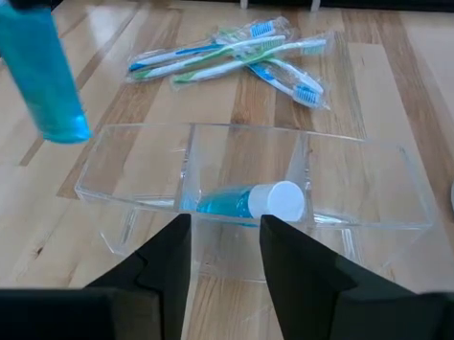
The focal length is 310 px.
The three-part move needed to put the fingertips on the taller blue bottle @ (22,32) is 3.2 inches to the left, 2.6 inches up and 1.6 inches forward.
Compared with the fingertips, the toothbrush @ (271,41) sits off to the side by 3.0 inches to the right.
For the fingertips to be even with the toothbrush @ (271,41), the arm must advance 11.8 inches.
The TCP must translate sideways to align with the white cap @ (276,199), by 1.1 inches to the right.
